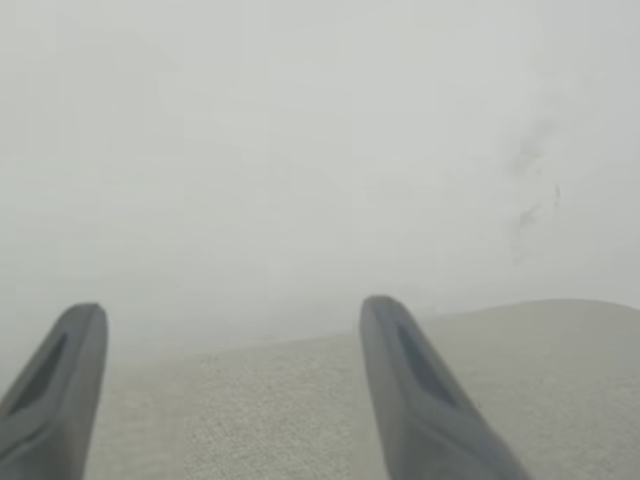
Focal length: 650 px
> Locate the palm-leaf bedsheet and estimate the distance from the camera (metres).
This photo doesn't show any palm-leaf bedsheet.
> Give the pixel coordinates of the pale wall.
(84, 82)
